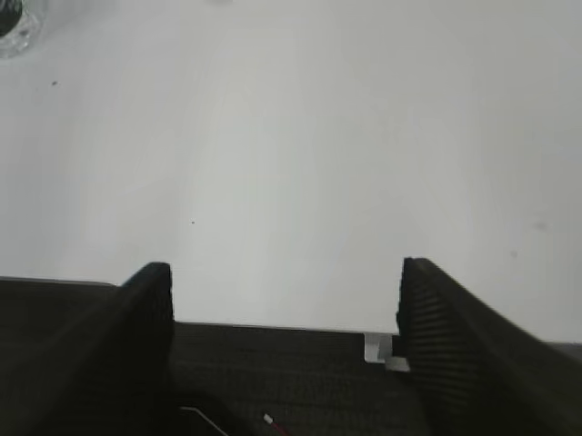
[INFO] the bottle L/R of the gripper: left
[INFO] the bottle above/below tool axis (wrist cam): up 2.3 inches
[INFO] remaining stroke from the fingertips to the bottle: 12.4 inches
